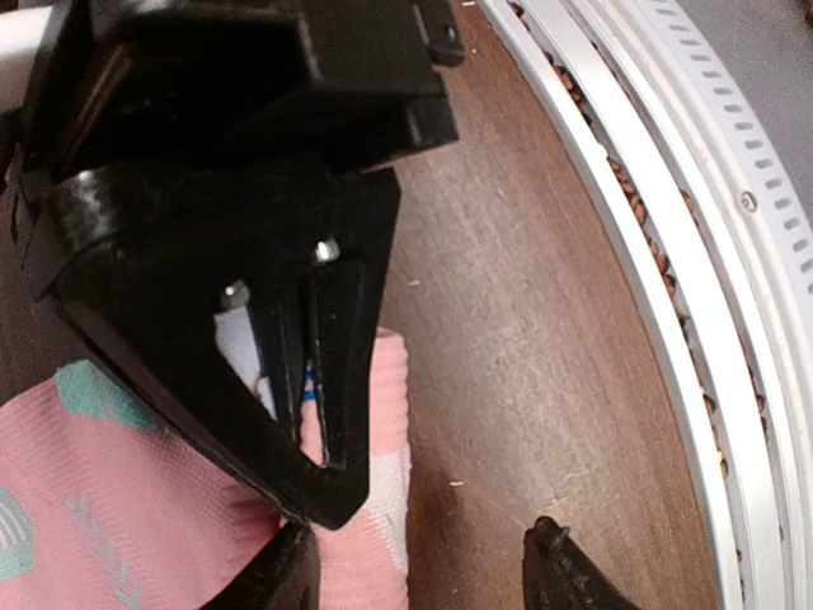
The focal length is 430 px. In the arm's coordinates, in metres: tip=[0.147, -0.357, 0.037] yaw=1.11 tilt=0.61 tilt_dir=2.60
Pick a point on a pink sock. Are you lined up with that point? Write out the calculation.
Pink sock: pixel (114, 508)
Going straight down, the gripper lands at: (416, 506)
Offset right in the image: about -0.093 m
Offset up in the image: about -0.005 m
Image right, in the arm's axes = (cos(yaw), sin(yaw)) = (cos(1.11), sin(1.11)) = (0.445, 0.896)
Image up, in the arm's axes = (-sin(yaw), cos(yaw)) = (-0.896, 0.445)
Move = offset right * image right + offset up * image up = -0.093 * (0.445, 0.896) + (-0.005) * (-0.896, 0.445) = (-0.037, -0.086) m
Target = tip + move = (0.147, -0.357) + (-0.037, -0.086) = (0.110, -0.443) m
Distance to move = sqrt((-0.037)^2 + (-0.086)^2) = 0.094 m
Lined up (within 0.02 m)? 0.094 >= 0.02, so no
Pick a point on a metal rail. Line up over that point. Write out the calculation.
Metal rail: pixel (687, 263)
Going straight down, the gripper lands at: (416, 506)
Offset right in the image: about 0.108 m
Offset up in the image: about 0.084 m
Image right, in the arm's axes = (cos(yaw), sin(yaw)) = (cos(1.11), sin(1.11)) = (0.445, 0.896)
Image up, in the arm's axes = (-sin(yaw), cos(yaw)) = (-0.896, 0.445)
Move = offset right * image right + offset up * image up = 0.108 * (0.445, 0.896) + 0.084 * (-0.896, 0.445) = (-0.027, 0.134) m
Target = tip + move = (0.147, -0.357) + (-0.027, 0.134) = (0.120, -0.223) m
Distance to move = sqrt((-0.027)^2 + 0.134^2) = 0.137 m
Lined up before moving (within 0.02 m)? 0.137 >= 0.02, so no
